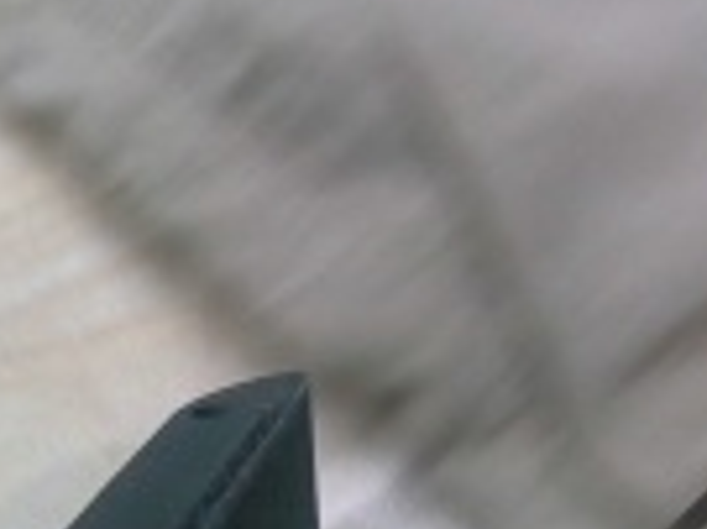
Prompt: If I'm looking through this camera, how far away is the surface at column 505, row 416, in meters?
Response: Maybe 0.109 meters.

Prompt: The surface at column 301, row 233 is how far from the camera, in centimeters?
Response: It's 12.7 centimeters away.

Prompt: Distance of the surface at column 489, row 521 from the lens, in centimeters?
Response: About 11.5 centimeters from the camera.

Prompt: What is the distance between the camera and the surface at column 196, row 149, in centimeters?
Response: 14.6 centimeters or so.

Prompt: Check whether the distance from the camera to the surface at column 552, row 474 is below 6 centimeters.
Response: No.

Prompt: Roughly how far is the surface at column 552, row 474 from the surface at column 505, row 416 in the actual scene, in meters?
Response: Around 0.008 meters.

